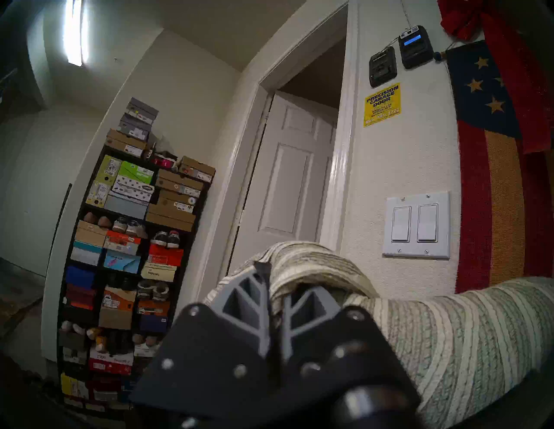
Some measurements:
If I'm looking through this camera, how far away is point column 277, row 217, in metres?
About 1.264 m.

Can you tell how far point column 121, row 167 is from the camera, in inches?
It's 47.2 in away.

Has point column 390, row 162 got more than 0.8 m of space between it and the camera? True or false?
False.

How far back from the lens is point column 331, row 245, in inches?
Roughly 18.5 in from the viewpoint.

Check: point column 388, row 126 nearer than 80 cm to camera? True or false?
True.

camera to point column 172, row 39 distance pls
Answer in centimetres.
The depth is 169.8 cm.

